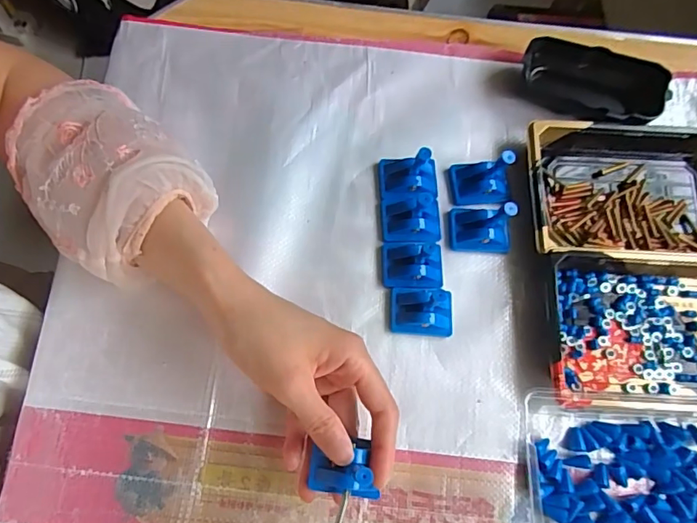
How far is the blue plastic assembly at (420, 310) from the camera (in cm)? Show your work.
Edge pixels: (389, 313), (452, 313)
Actual size ~ 4.5 cm
Size in the image = 452 - 389 = 63 px
Focal length ~ 500 px
Depth = focal length * actual size / size in the image = 500 * 4.5 / 63 = 35.7 cm
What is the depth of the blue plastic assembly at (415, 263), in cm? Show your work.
Edge pixels: (380, 266), (442, 266)
Actual size ~ 4.5 cm
Size in the image = 442 - 380 = 62 px
Depth = focal length * actual size / size in the image = 500 * 4.5 / 62 = 36.3 cm
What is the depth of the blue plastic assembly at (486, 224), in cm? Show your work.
Edge pixels: (447, 214), (517, 214)
Actual size ~ 5.1 cm
Size in the image = 517 - 447 = 70 px
Depth = focal length * actual size / size in the image = 500 * 5.1 / 70 = 36.4 cm
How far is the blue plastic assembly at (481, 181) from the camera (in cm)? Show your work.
Edge pixels: (446, 177), (507, 177)
Actual size ~ 4.6 cm
Size in the image = 507 - 446 = 61 px
Depth = focal length * actual size / size in the image = 500 * 4.6 / 61 = 37.7 cm
